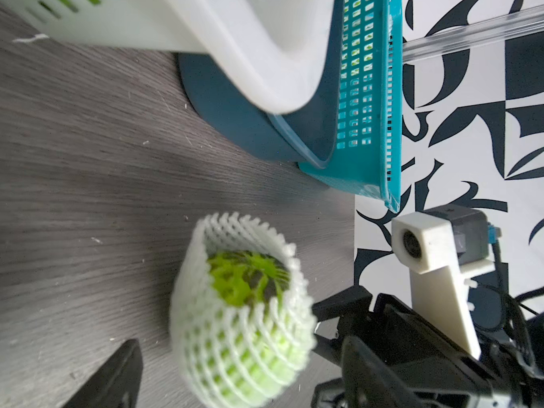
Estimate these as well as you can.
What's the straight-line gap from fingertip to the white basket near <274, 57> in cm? The gap is 8.8 cm.
